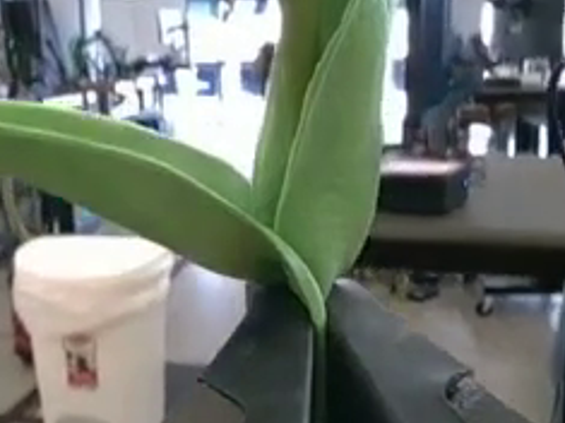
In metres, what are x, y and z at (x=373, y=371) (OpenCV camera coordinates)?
(0.009, 0.016, 0.078)

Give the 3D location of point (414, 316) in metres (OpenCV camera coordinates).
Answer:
(0.589, 0.470, 3.567)

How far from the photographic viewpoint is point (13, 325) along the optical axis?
11.138ft

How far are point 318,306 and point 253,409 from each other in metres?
0.028

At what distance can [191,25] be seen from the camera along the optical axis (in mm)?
5367

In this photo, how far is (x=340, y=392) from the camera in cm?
8.8

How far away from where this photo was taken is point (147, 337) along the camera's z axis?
7.850ft

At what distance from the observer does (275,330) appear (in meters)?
0.087

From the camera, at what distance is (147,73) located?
5312 mm

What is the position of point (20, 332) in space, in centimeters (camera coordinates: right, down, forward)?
(-109.8, 50.6, 320.3)

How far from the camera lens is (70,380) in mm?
2334

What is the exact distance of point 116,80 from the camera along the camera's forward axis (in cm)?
519.4

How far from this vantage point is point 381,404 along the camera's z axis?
7.4cm
